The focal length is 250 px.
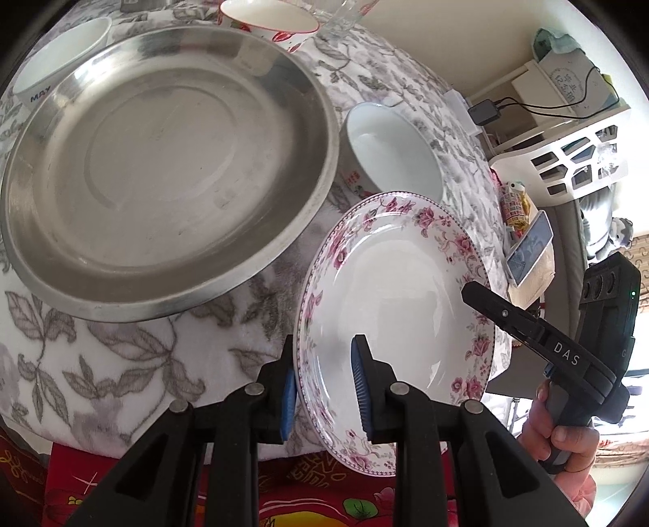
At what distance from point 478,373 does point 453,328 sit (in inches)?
1.80

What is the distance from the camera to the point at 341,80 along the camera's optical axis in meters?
0.244

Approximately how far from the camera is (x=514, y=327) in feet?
0.417

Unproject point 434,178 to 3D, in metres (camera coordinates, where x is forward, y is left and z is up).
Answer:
(0.215, -0.109, 0.099)

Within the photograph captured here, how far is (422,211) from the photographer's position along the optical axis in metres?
0.157

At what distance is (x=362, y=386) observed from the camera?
0.291 ft

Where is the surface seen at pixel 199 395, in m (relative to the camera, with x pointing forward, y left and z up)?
(0.138, 0.083, -0.078)

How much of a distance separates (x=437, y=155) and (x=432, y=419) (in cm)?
36.4

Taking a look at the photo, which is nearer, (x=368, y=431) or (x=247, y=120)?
(x=368, y=431)

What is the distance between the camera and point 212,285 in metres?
0.099

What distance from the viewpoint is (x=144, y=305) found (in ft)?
0.276

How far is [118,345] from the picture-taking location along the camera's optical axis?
116mm

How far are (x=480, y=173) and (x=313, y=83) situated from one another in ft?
1.364

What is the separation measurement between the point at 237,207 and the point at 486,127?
0.850 metres

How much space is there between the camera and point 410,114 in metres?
0.290

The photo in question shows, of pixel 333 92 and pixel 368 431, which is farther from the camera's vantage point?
pixel 333 92

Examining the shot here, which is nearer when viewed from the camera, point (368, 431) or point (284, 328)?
point (368, 431)

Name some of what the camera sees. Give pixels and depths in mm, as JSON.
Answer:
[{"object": "floral plate", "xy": [390, 308], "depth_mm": 163}, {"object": "large steel dish", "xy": [162, 162], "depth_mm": 122}]
